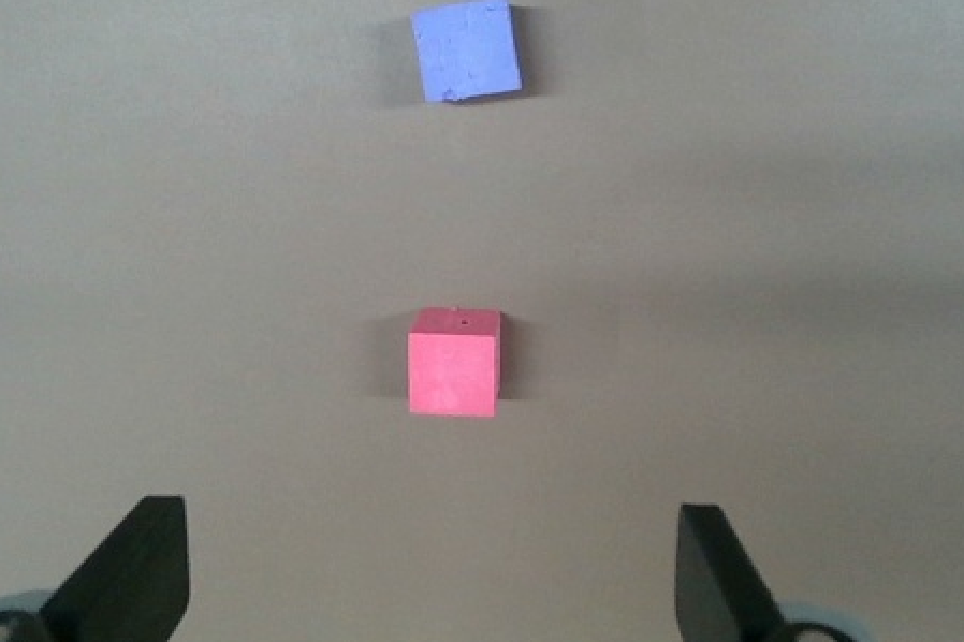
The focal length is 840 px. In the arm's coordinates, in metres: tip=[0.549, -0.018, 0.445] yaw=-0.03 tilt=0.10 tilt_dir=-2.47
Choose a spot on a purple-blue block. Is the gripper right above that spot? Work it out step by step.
Purple-blue block: pixel (466, 50)
Going straight down, the gripper lands at: (516, 229)
Gap right in the image ≈ -0.028 m
Gap up in the image ≈ 0.124 m
Image right, in the arm's axes = (cos(yaw), sin(yaw)) = (cos(-0.03), sin(-0.03)) = (1.000, -0.030)
Image up, in the arm's axes = (-sin(yaw), cos(yaw)) = (0.030, 1.000)
Move = gap right × image right + gap up × image up = -0.028 × (1.000, -0.030) + 0.124 × (0.030, 1.000) = (-0.024, 0.125) m
Goal = tip + move = (0.549, -0.018) + (-0.024, 0.125) = (0.525, 0.107) m
Length of the move = √((-0.024)² + 0.125²) = 0.127 m
Lined up (within 0.02 m)? 0.127 ≥ 0.02, so no
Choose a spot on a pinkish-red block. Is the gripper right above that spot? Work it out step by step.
Pinkish-red block: pixel (451, 344)
Going straight down, the gripper lands at: (516, 229)
Gap right in the image ≈ -0.043 m
Gap up in the image ≈ -0.071 m
Image right, in the arm's axes = (cos(yaw), sin(yaw)) = (cos(-0.03), sin(-0.03)) = (1.000, -0.030)
Image up, in the arm's axes = (-sin(yaw), cos(yaw)) = (0.030, 1.000)
Move = gap right × image right + gap up × image up = -0.043 × (1.000, -0.030) + (-0.071) × (0.030, 1.000) = (-0.045, -0.070) m
Goal = tip + move = (0.549, -0.018) + (-0.045, -0.070) = (0.504, -0.088) m
Length of the move = √((-0.045)² + (-0.070)²) = 0.083 m
Lined up (within 0.02 m)? 0.083 ≥ 0.02, so no
